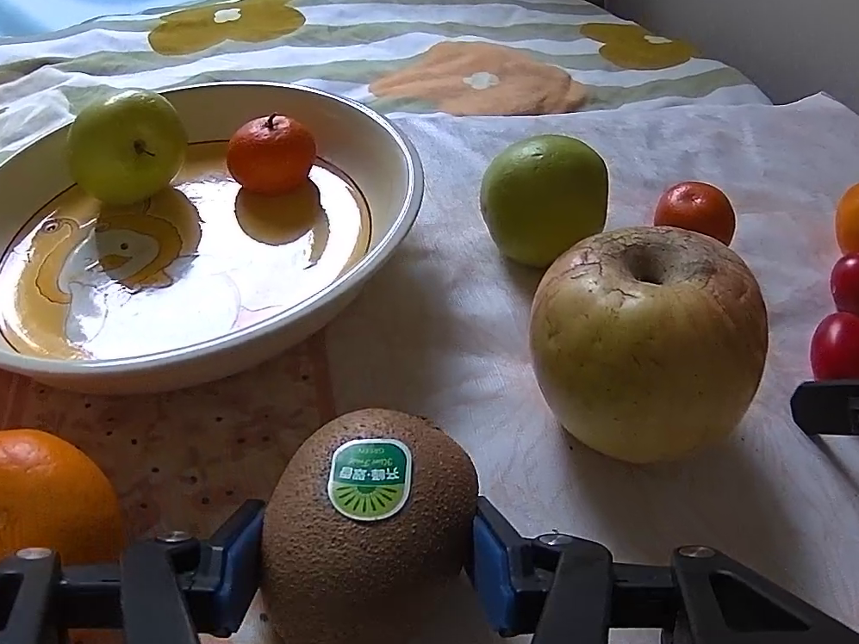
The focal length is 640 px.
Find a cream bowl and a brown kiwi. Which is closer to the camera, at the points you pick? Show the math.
Cream bowl: at (358, 144), depth ≈ 27.2 cm
Brown kiwi: at (348, 587), depth ≈ 12.1 cm
Depths: 12.1 < 27.2
Closer: brown kiwi
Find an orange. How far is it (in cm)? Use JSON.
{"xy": [9, 490], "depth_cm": 13.2}
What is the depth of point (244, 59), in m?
0.860
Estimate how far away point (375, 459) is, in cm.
13.4
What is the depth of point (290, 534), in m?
0.127
